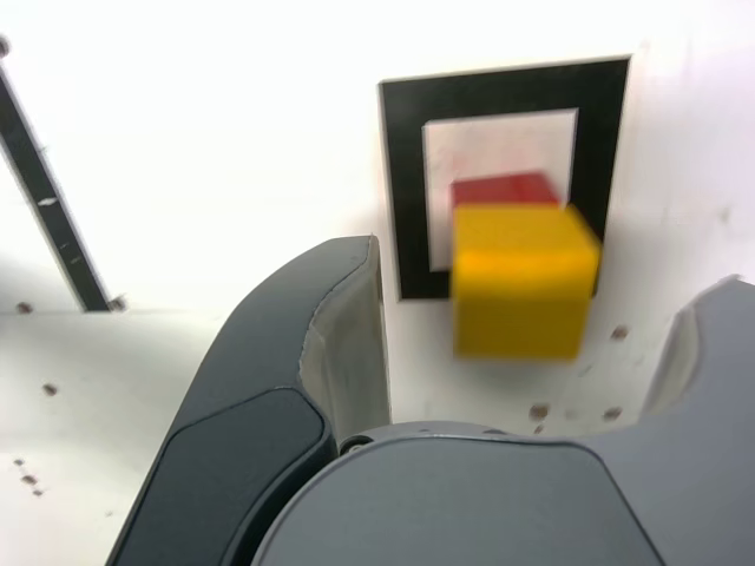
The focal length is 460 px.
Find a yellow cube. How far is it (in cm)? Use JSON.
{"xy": [525, 258], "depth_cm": 13.5}
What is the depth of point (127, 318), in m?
0.271
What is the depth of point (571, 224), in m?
0.148
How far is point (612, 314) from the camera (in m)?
0.228
